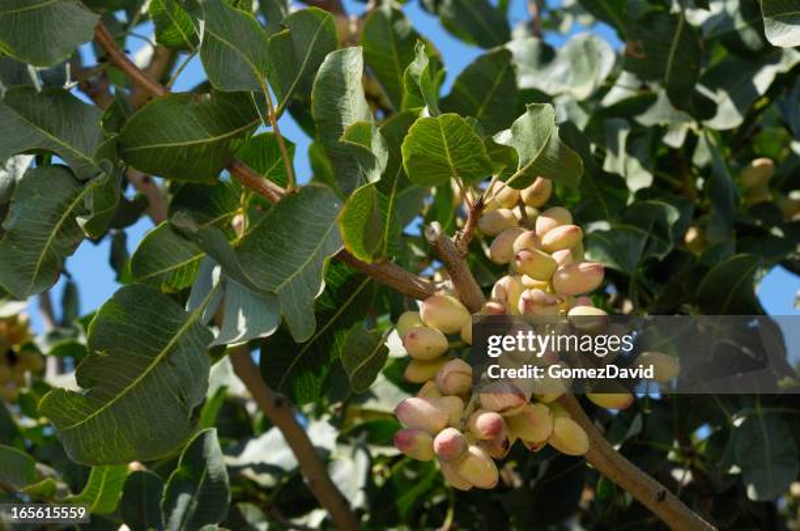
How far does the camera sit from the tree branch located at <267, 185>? The depth is 0.716 meters.
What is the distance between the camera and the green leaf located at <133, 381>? 0.699 meters.
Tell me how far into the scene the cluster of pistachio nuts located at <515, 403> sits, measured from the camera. Estimated at 0.653 meters.
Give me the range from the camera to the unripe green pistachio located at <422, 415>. I'd say 0.665 meters.
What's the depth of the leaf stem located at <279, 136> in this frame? It's roughly 0.709 meters from the lens.
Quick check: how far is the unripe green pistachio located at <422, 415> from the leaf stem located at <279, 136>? The distance is about 0.130 meters.
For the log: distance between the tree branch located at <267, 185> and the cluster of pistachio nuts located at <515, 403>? Estimated: 0.142 meters.
